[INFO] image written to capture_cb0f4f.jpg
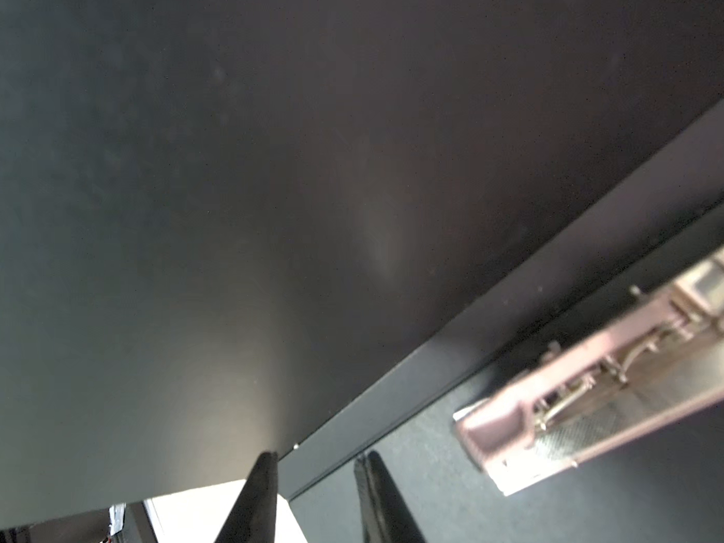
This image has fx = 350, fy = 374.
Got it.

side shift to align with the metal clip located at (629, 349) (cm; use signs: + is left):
-8.5
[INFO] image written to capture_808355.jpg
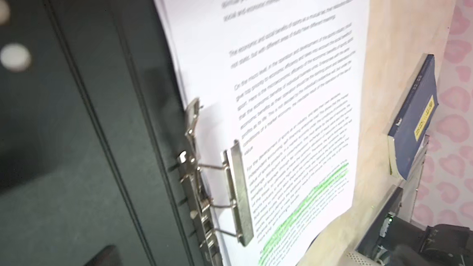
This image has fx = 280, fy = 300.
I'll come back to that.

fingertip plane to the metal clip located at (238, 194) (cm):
7.1
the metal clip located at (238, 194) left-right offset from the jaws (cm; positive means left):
0.9
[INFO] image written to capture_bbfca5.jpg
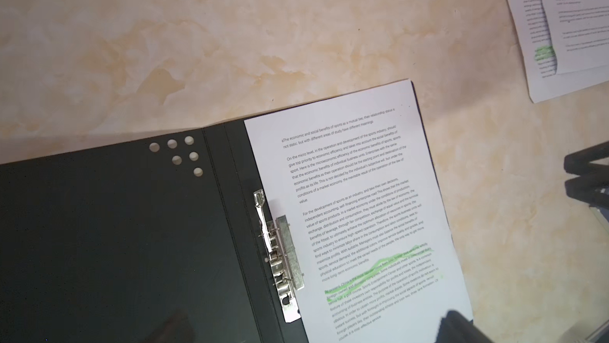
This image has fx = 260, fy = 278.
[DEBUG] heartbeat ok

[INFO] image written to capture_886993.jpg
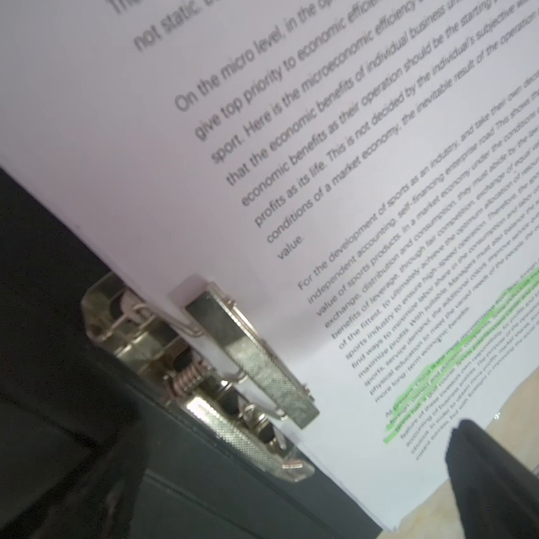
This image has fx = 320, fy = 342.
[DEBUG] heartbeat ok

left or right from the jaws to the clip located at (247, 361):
left
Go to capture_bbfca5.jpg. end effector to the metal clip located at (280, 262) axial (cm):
14.2
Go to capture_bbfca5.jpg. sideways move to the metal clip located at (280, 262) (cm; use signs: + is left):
3.2
